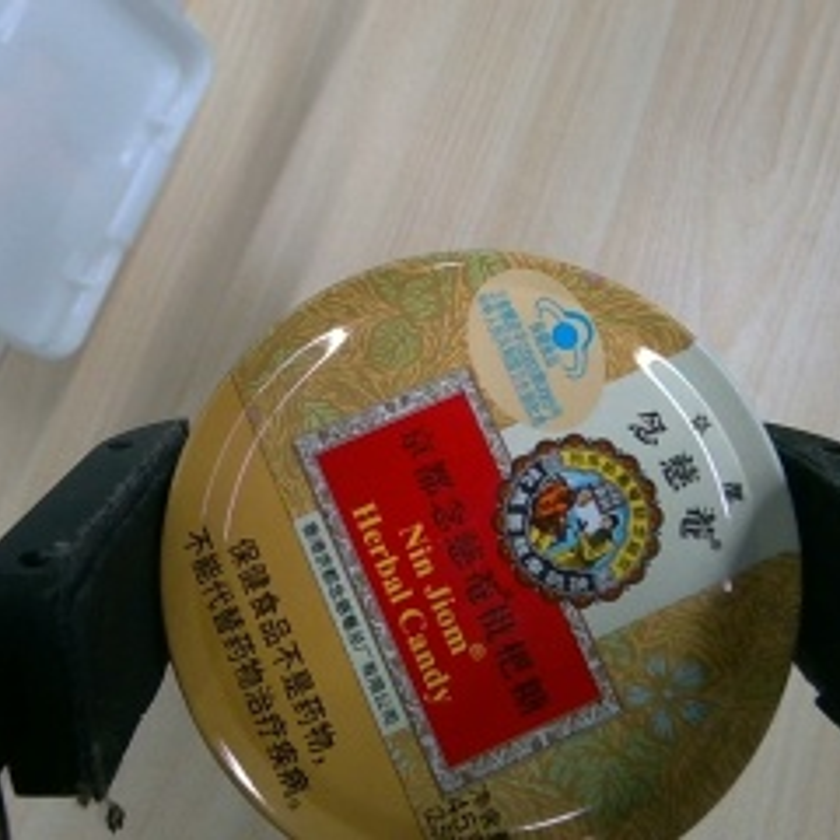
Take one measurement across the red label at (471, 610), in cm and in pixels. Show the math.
Actual span: about 3.4 cm
Edge pixels: (389, 425), (525, 732)
Apparent span = sqrt((525 - 389)^2 + (732 - 425)^2) = 336 px
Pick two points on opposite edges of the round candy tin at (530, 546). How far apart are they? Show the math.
Actual span: about 6.7 cm
Edge pixels: (166, 546), (796, 546)
Apparent span = 796 - 166 = 630 px
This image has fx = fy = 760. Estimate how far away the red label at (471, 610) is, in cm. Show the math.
Depth = focal length * actual span / apparent span = 760 * 3.4 / 336 = 7.7 cm
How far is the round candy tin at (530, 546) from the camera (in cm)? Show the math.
Depth = focal length * actual span / apparent span = 760 * 6.7 / 630 = 8.1 cm
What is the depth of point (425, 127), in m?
0.209
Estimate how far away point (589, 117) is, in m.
0.214
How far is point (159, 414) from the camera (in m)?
0.188
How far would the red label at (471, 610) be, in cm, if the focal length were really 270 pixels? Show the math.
Depth = focal length * actual span / apparent span = 270 * 3.4 / 336 = 2.7 cm
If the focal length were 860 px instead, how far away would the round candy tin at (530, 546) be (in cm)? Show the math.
Depth = focal length * actual span / apparent span = 860 * 6.7 / 630 = 9.1 cm
